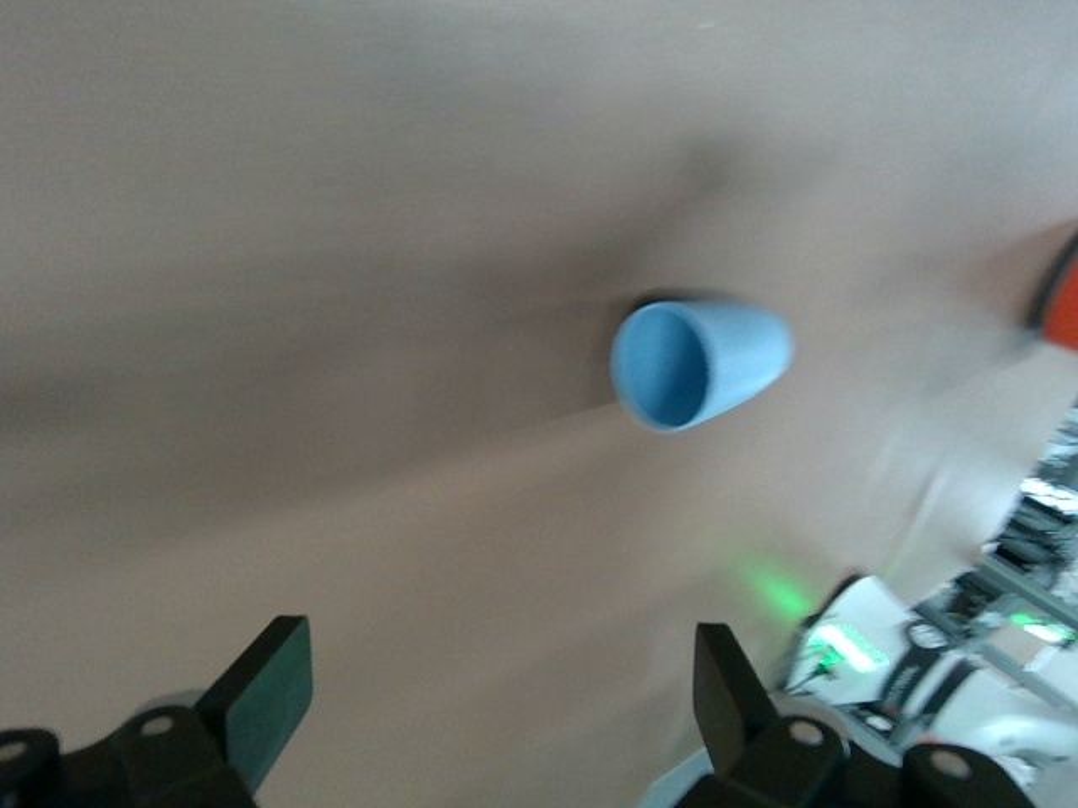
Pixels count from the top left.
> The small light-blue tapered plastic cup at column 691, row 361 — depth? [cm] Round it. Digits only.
44
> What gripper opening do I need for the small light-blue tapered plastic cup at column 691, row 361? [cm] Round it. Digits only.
7
